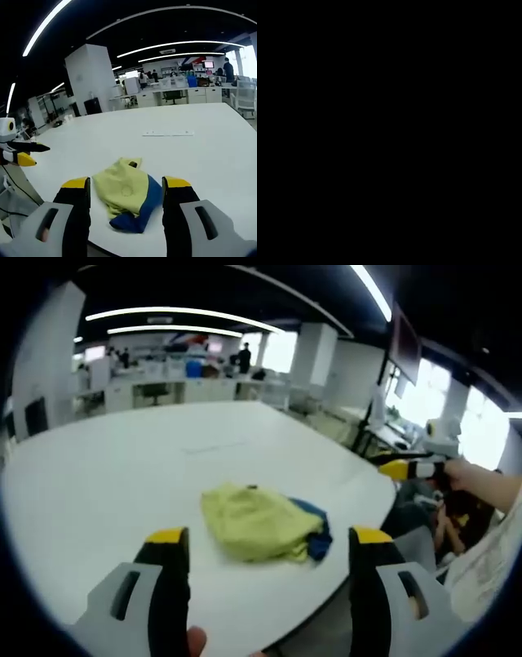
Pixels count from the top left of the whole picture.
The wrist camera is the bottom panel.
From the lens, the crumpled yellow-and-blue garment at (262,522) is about 31 cm away.
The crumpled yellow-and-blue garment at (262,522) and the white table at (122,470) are 45 cm apart.
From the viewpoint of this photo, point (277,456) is 66 cm away.
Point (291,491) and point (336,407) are 504 cm apart.
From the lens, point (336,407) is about 484 cm away.
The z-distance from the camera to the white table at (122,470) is 39 cm.
